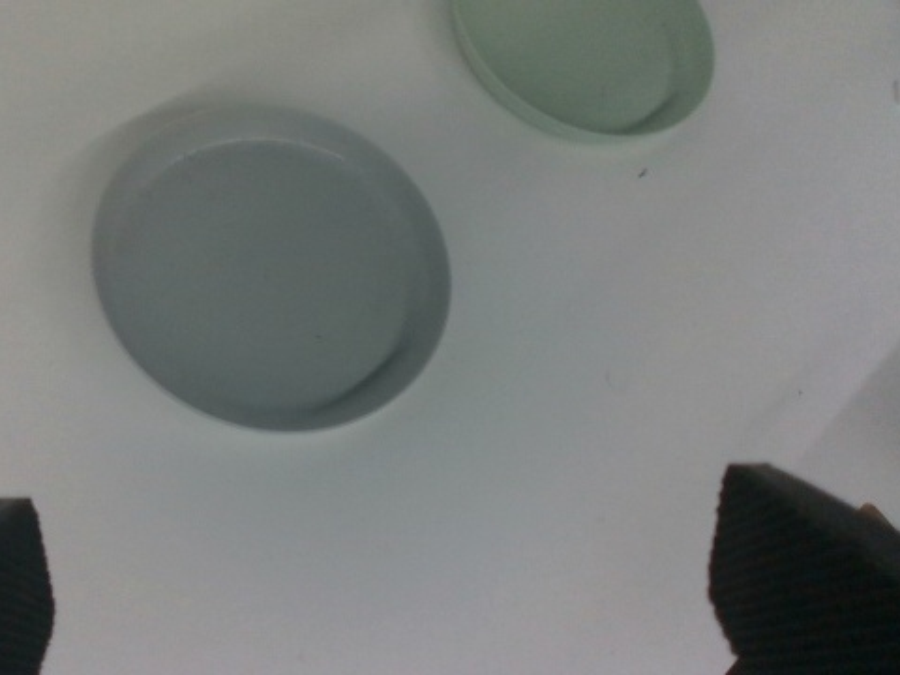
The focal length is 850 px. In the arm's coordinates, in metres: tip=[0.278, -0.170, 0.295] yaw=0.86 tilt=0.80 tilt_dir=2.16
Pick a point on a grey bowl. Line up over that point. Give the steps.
Grey bowl: at (270, 267)
Going straight down, the gripper lands at: (201, 646)
Gap right in the picture ≈ 0.032 m
Gap up in the picture ≈ 0.188 m
Picture right, in the arm's axes = (cos(yaw), sin(yaw)) = (cos(0.86), sin(0.86)) = (0.652, 0.758)
Picture up, in the arm's axes = (-sin(yaw), cos(yaw)) = (-0.758, 0.652)
Move = gap right × picture right + gap up × picture up = 0.032 × (0.652, 0.758) + 0.188 × (-0.758, 0.652) = (-0.122, 0.147) m
Goal = tip + move = (0.278, -0.170) + (-0.122, 0.147) = (0.156, -0.023) m
Length of the move = √((-0.122)² + 0.147²) = 0.191 m
Lined up already (within 0.02 m)? 0.191 ≥ 0.02, so no
